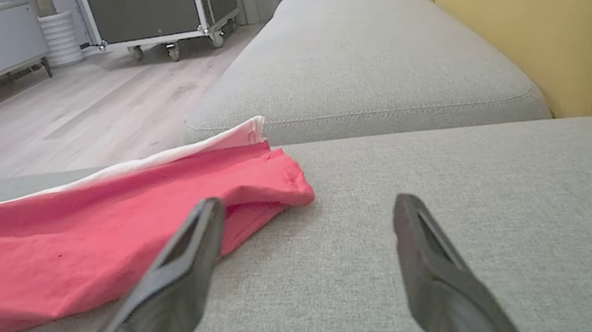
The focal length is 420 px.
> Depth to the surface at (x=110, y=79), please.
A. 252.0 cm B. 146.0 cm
A
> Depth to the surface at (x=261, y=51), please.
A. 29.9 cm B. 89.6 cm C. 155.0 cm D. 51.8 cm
B
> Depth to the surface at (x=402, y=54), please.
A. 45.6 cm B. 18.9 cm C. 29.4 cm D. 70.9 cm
D
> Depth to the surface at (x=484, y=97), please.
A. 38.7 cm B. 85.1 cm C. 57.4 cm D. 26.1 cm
C
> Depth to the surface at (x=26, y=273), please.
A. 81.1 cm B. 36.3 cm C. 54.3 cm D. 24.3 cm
D
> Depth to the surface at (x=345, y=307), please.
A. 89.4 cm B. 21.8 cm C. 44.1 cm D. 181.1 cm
B
